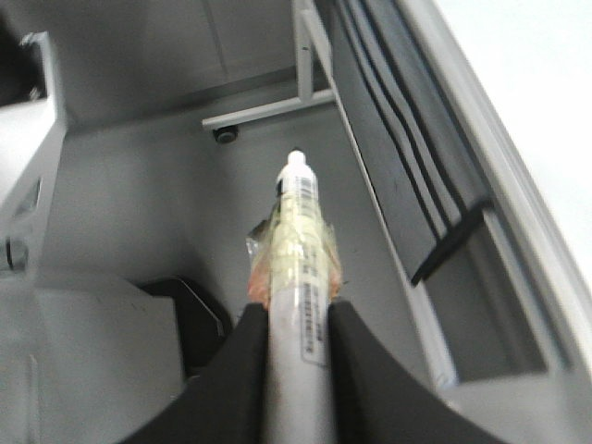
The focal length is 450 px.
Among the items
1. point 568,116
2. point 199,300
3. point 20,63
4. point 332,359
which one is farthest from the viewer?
point 199,300

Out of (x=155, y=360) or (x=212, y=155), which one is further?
(x=212, y=155)

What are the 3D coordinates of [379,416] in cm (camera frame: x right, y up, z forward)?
(1.2, -3.0, 6.7)

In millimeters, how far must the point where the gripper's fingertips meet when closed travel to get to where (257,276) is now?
23

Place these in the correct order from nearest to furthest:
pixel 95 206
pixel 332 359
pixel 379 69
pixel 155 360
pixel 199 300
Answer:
pixel 332 359, pixel 379 69, pixel 155 360, pixel 199 300, pixel 95 206

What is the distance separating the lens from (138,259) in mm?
1136

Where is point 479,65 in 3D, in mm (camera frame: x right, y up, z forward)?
(124, 101, 314)

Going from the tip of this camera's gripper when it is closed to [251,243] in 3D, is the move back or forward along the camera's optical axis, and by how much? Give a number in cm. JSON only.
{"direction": "forward", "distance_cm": 3.4}

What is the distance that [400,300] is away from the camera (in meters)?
1.08

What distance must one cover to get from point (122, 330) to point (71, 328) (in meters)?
0.12

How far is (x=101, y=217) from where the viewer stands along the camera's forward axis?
1.19m

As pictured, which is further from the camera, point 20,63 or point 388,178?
point 388,178

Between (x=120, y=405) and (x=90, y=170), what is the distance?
782 millimetres

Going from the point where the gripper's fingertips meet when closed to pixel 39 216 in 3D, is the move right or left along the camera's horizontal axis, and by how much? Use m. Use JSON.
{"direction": "left", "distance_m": 0.281}

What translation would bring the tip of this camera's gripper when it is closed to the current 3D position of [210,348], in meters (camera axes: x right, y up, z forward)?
(-0.187, -0.251, 0.829)

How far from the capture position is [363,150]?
71.0 cm

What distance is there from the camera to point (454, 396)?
59.1 cm

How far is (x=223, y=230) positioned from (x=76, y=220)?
384 millimetres

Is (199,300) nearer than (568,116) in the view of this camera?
No

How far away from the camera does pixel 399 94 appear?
20.04 inches

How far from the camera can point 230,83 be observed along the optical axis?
122.1cm

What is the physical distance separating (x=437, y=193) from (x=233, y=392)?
432mm

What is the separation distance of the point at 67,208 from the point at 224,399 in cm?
127.5

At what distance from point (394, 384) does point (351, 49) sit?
0.61 meters

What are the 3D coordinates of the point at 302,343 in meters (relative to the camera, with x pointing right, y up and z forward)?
(0.000, -0.028, 0.096)

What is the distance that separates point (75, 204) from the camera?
47.30 inches

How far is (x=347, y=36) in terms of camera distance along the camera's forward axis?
635 mm
